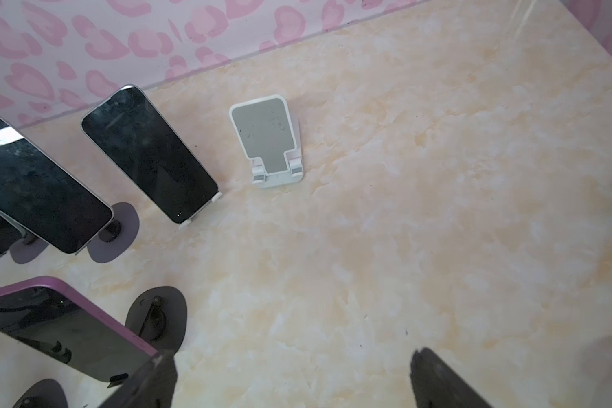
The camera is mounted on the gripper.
If this picture were projected onto a screen, which side would the pink-cased phone @ (47, 282) be on for the audience in front: right or left?
Left

If the hand sits mid-frame, which side of it, left or right, has more room to spare because of the pink-cased phone @ (47, 282)?
Right

